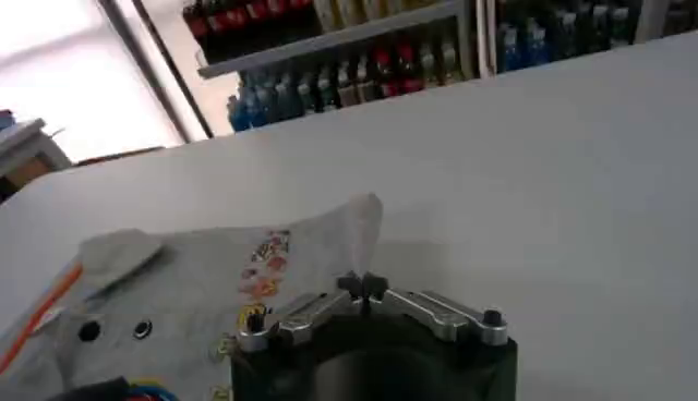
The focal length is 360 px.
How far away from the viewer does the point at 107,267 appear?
0.328m

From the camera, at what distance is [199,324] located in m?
0.258

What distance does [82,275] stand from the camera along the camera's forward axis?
1.092ft

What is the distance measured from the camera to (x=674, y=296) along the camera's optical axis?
0.194m

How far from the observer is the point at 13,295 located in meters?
0.362

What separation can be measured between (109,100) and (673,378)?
2.646m

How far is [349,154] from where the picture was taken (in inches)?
15.72

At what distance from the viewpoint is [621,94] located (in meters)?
0.348

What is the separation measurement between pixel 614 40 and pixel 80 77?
8.466 feet

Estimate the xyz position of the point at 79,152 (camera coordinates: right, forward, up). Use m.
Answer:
(-1.856, 2.414, 0.372)

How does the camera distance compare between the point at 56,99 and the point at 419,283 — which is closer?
the point at 419,283

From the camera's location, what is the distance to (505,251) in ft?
0.808

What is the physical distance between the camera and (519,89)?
15.98 inches

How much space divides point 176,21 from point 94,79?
27.39 inches

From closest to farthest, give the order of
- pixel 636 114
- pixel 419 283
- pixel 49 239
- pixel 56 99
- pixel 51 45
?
pixel 419 283
pixel 636 114
pixel 49 239
pixel 51 45
pixel 56 99

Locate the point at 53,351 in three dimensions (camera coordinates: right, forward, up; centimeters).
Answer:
(-23.1, 27.6, -11.1)

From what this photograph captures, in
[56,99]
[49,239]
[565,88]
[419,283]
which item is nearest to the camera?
[419,283]

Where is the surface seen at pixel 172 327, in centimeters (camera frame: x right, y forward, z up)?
(-13.2, 26.2, -8.8)

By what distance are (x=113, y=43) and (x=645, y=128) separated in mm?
2362

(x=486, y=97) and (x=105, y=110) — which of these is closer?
(x=486, y=97)

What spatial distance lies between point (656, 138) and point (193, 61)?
2080 millimetres

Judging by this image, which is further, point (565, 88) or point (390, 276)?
point (565, 88)

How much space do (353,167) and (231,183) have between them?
14.9 cm
